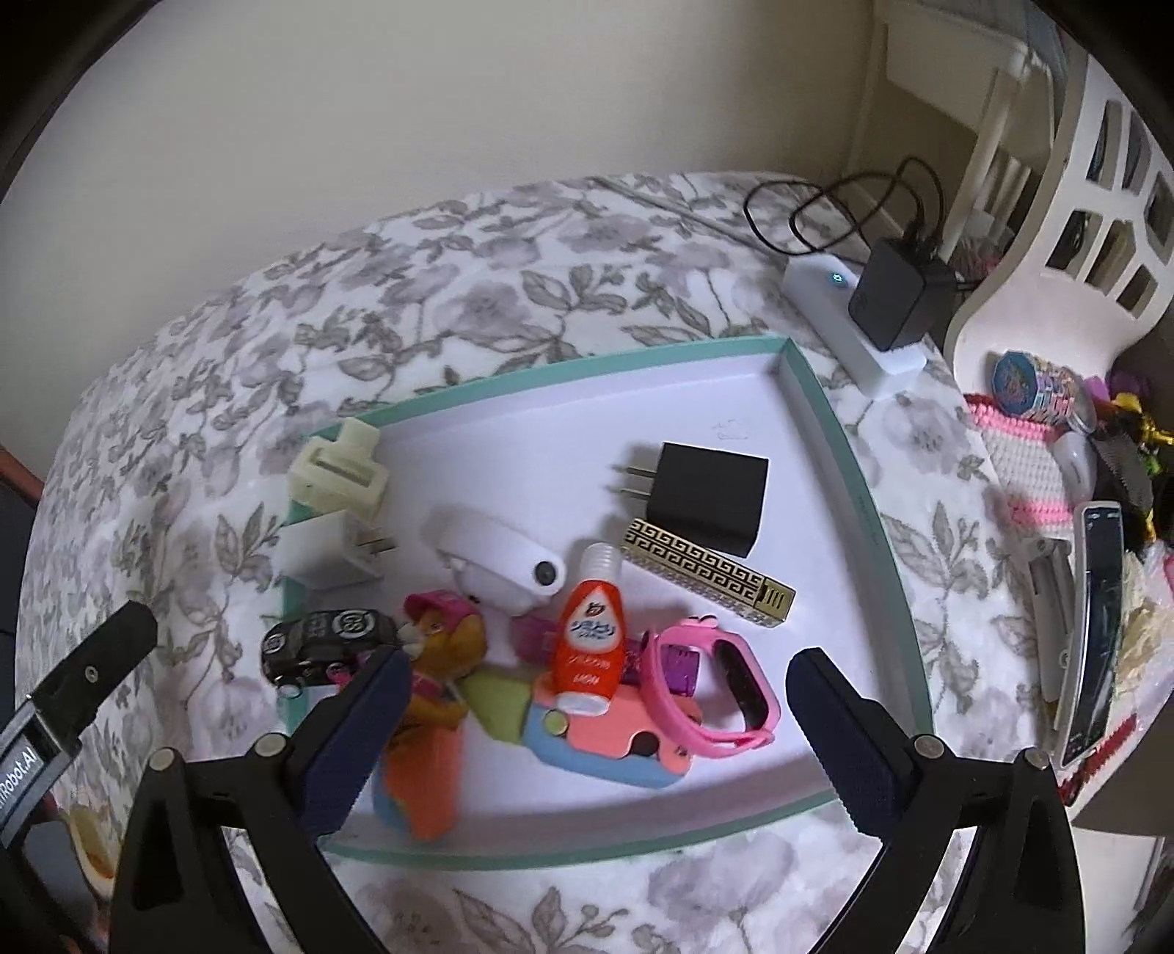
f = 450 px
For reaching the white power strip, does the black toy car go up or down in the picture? Up
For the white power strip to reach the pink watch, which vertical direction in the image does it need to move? Down
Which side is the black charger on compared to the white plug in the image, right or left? Right
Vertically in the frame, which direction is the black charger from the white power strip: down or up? Down
